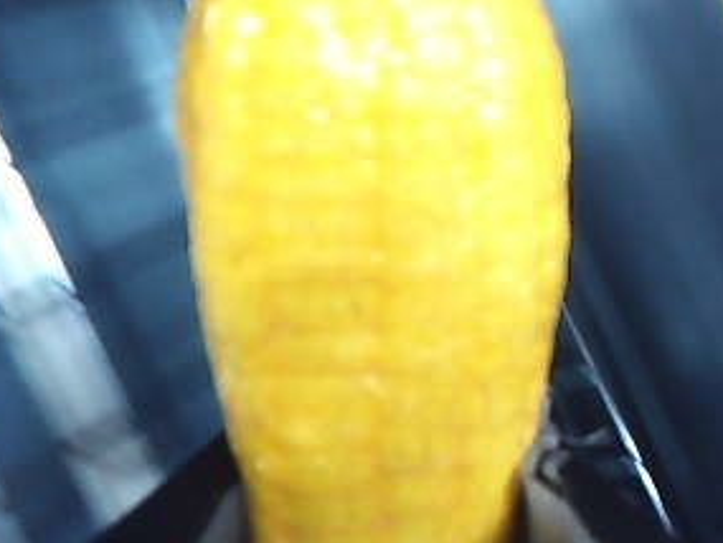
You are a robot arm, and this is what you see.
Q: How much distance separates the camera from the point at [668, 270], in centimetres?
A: About 34.0cm.
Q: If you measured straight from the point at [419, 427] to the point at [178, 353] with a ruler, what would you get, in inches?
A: About 6.0in.
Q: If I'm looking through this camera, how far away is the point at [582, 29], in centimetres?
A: About 32.0cm.
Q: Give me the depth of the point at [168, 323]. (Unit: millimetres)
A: About 252mm.
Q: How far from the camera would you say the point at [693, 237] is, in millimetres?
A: About 331mm.
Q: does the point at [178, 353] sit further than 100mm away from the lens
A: Yes.
